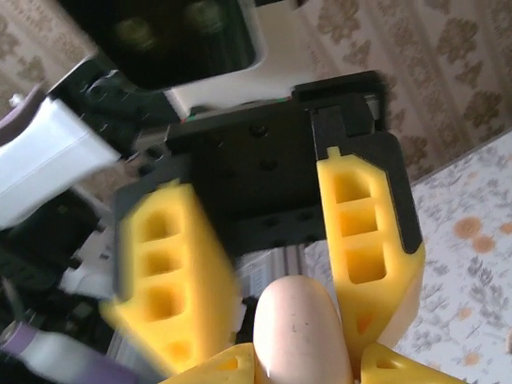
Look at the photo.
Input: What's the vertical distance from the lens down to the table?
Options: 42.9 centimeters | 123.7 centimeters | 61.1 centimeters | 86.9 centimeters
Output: 42.9 centimeters
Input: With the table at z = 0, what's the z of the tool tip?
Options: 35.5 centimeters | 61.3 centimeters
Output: 35.5 centimeters
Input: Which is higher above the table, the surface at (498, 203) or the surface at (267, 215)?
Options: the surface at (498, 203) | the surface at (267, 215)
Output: the surface at (267, 215)
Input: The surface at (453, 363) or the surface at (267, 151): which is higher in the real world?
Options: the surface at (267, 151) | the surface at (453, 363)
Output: the surface at (267, 151)
